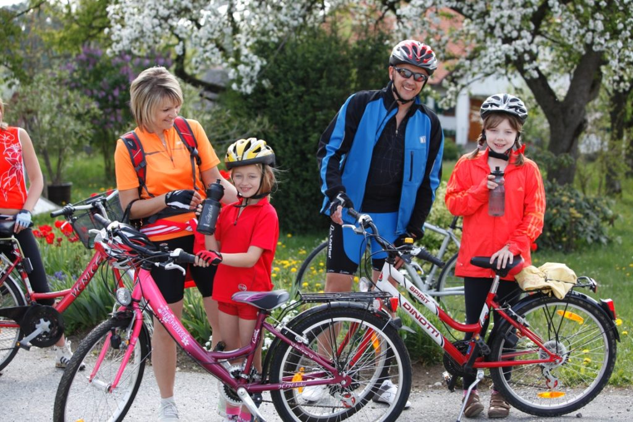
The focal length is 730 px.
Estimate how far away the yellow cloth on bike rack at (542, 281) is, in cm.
399.2
